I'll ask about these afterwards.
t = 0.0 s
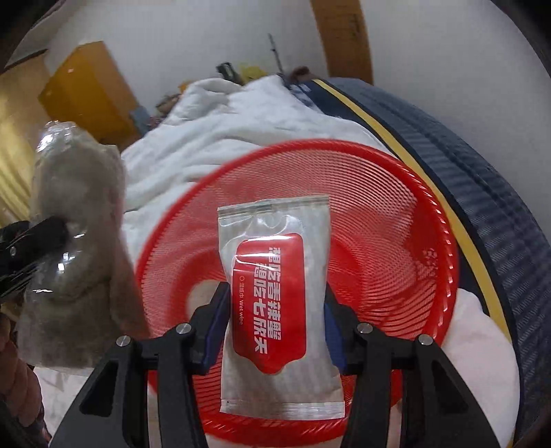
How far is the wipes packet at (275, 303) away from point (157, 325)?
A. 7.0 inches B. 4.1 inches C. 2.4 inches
A. 7.0 inches

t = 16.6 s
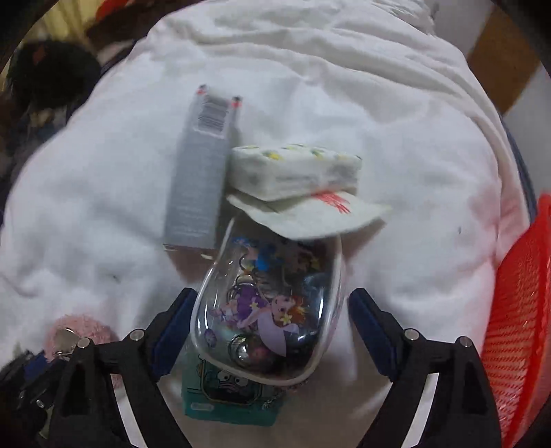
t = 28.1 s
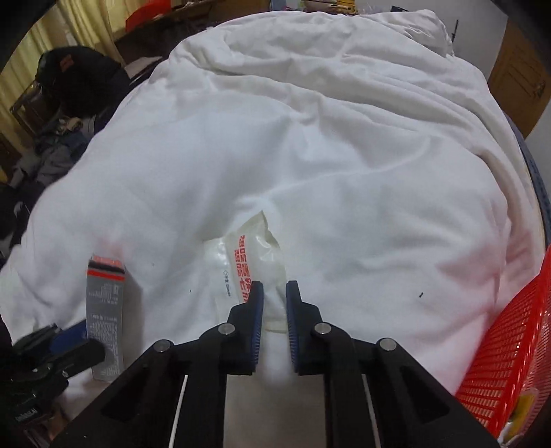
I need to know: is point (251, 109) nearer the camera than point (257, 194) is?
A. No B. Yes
A. No

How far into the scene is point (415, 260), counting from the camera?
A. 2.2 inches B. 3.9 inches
B. 3.9 inches

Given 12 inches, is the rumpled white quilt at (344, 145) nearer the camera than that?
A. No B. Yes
B. Yes

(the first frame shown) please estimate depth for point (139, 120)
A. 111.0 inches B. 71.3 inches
B. 71.3 inches

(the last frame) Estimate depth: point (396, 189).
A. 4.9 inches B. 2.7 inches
A. 4.9 inches

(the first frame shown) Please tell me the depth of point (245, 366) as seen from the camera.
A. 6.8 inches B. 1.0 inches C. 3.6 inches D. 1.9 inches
C. 3.6 inches

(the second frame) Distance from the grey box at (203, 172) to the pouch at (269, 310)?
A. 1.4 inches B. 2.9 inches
B. 2.9 inches

